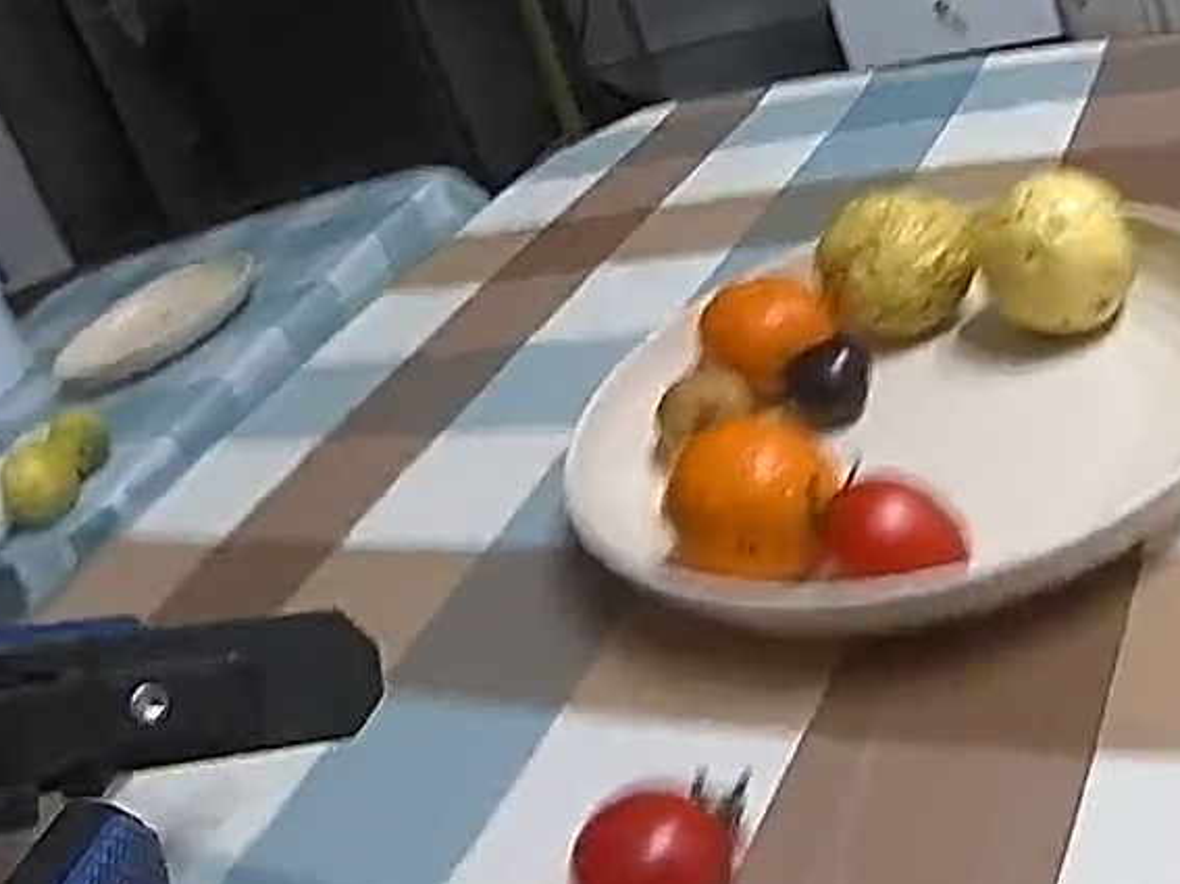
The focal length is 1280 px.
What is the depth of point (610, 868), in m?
0.233
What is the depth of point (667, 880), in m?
0.230
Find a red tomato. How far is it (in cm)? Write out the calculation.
Location: (881, 529)
Edges: (823, 528), (962, 528)
Size in pixels = 962 - 823 = 139 px
Actual size: about 3.2 cm
Distance from the camera = focal length * actual size / size in pixels = 1280 * 3.2 / 139 = 29.5 cm
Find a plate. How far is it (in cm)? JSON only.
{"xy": [188, 304], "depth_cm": 102.8}
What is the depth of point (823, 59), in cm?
223.3
